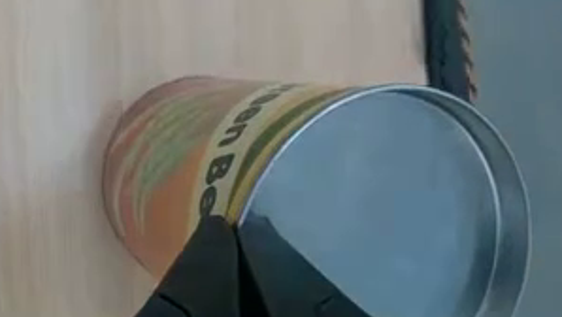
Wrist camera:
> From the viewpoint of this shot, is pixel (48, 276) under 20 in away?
yes
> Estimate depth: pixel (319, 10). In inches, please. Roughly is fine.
10 in
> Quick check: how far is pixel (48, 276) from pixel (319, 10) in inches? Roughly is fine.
6 in
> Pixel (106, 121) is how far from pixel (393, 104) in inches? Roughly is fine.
4 in
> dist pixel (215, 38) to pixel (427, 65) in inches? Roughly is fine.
4 in
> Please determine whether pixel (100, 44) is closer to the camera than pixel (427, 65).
yes
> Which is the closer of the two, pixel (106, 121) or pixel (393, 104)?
pixel (393, 104)
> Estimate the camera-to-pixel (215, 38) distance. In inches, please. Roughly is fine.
9 in
